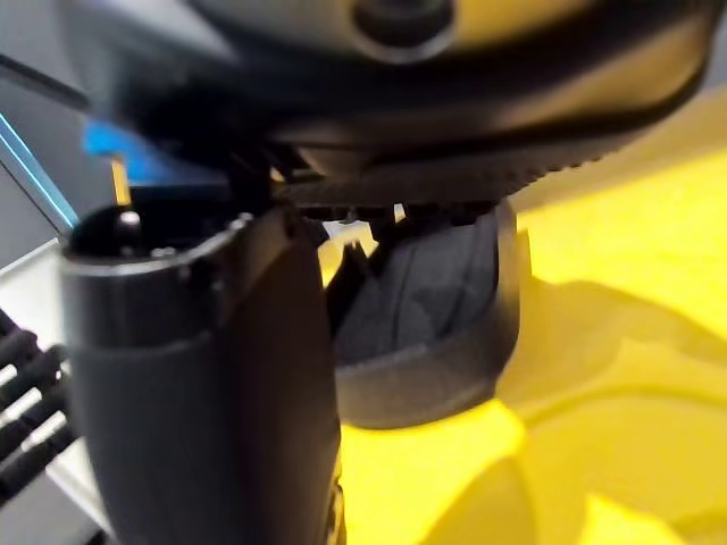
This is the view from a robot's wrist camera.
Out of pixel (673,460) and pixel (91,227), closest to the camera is pixel (91,227).
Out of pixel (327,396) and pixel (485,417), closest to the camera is pixel (327,396).
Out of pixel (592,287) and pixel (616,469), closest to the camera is pixel (616,469).
